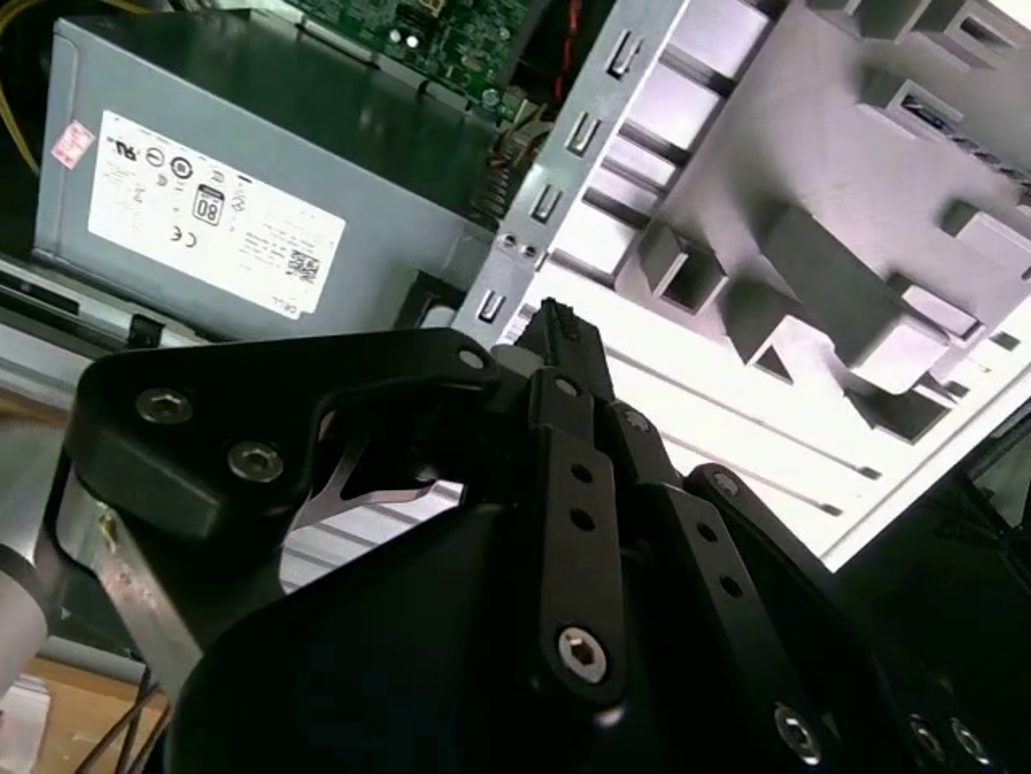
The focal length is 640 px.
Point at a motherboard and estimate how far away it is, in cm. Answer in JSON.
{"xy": [463, 44], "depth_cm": 30.4}
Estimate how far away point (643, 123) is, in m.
0.33
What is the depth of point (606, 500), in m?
0.09
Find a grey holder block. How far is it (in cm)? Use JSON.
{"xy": [886, 342], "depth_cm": 23.3}
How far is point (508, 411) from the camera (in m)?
0.12
